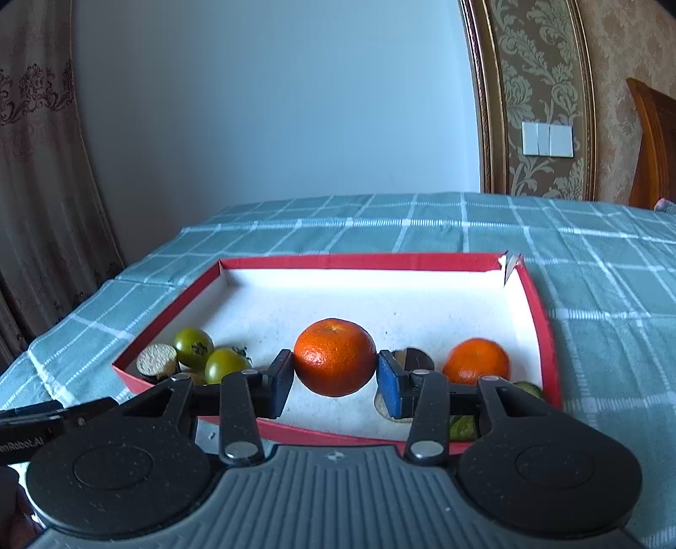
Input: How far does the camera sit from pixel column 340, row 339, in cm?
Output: 12.0 centimetres
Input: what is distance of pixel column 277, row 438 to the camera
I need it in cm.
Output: 15.9 centimetres
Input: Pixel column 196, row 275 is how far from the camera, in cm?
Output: 41.0 centimetres
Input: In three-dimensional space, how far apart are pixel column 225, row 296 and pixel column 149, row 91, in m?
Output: 0.843 metres
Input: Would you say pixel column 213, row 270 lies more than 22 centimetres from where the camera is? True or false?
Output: True
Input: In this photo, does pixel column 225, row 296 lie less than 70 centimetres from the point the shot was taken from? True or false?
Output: True
